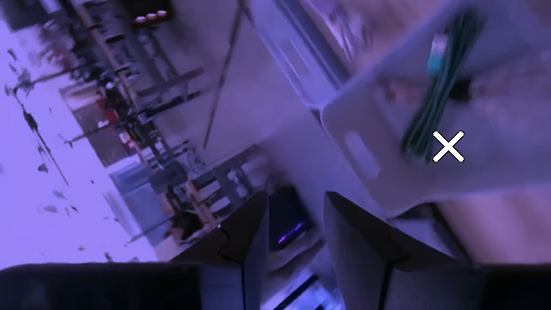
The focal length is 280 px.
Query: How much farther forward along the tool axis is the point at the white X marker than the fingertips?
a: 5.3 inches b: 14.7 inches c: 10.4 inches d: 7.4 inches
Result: d: 7.4 inches
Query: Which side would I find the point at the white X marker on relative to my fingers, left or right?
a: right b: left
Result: a: right
